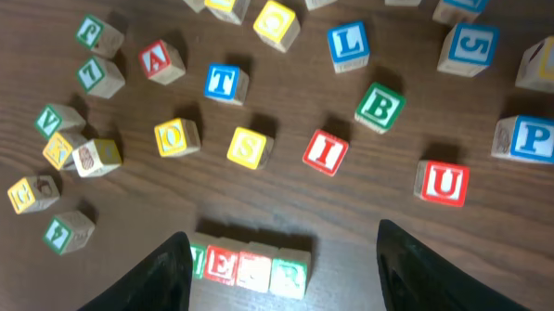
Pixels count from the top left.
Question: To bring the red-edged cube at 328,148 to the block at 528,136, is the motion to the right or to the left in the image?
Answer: right

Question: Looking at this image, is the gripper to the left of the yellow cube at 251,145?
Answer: no

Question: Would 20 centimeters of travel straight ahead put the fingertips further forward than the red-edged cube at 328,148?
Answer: yes

